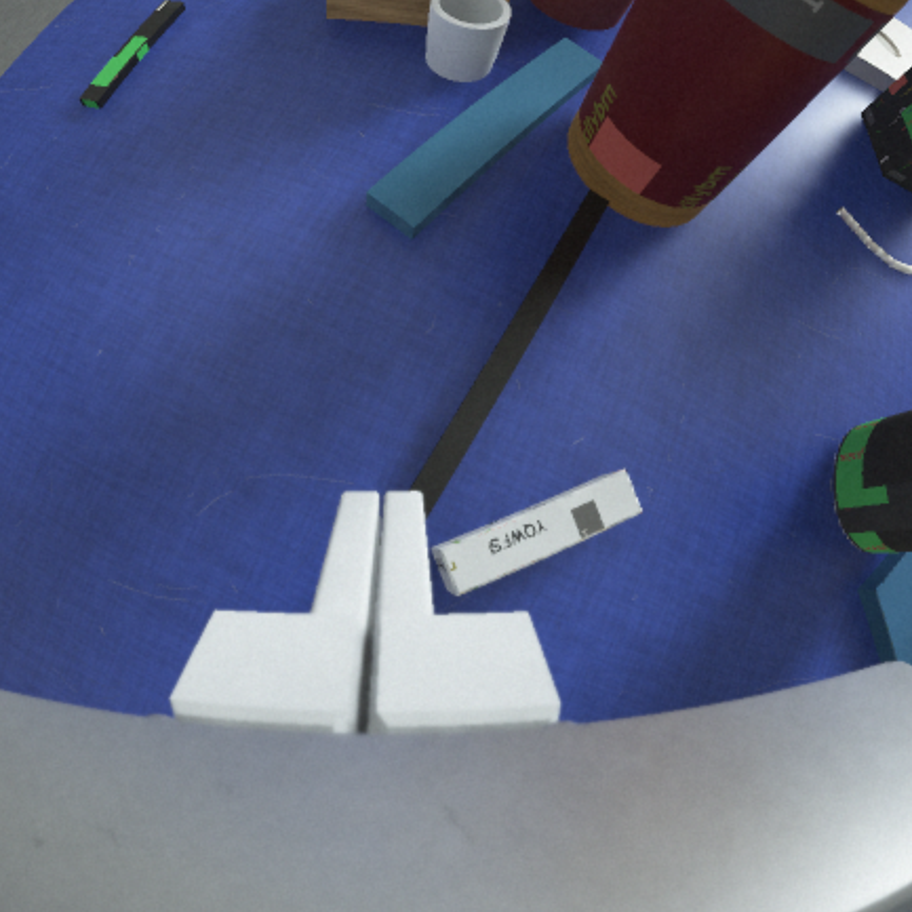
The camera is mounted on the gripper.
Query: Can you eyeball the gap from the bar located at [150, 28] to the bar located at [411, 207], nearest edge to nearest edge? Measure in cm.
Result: 12.4 centimeters
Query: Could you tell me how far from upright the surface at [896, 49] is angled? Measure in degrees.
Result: 83 degrees
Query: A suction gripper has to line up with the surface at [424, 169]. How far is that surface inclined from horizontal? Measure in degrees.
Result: 0 degrees
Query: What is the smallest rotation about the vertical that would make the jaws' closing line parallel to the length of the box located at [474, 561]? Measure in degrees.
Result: 21 degrees
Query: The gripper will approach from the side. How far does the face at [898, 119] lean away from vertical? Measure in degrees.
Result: 0 degrees
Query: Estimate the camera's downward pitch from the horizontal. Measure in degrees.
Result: 77 degrees
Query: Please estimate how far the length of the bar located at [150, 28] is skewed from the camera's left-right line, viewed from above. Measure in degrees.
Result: 70 degrees
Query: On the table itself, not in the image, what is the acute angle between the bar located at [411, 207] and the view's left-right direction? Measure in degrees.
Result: 50 degrees
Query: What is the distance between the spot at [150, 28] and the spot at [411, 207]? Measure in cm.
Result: 15.4 centimeters
